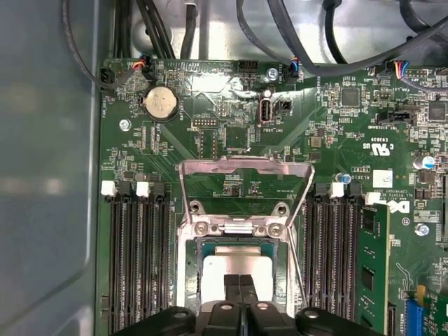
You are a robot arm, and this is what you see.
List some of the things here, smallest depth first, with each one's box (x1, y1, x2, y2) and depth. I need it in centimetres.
1. silver screw: [304, 310, 318, 318]; 10.3 cm
2. black cable: [267, 0, 448, 76]; 12.3 cm
3. black cable: [236, 0, 290, 65]; 12.9 cm
4. green motherboard: [96, 59, 448, 335]; 16.0 cm
5. blue connector: [406, 299, 424, 336]; 17.3 cm
6. silver screw: [194, 222, 208, 235]; 17.4 cm
7. metal CPU socket bracket: [176, 156, 315, 307]; 17.4 cm
8. silver screw: [268, 224, 283, 237]; 17.5 cm
9. silver screw: [119, 119, 131, 132]; 17.8 cm
10. silver screw: [414, 223, 430, 237]; 17.9 cm
11. silver screw: [266, 68, 279, 81]; 18.0 cm
12. black cable: [324, 6, 347, 64]; 18.6 cm
13. black cable: [136, 0, 166, 59]; 18.9 cm
14. black cable: [146, 0, 176, 59]; 19.0 cm
15. black cable: [180, 5, 197, 59]; 19.3 cm
16. black cable: [120, 0, 132, 58]; 19.4 cm

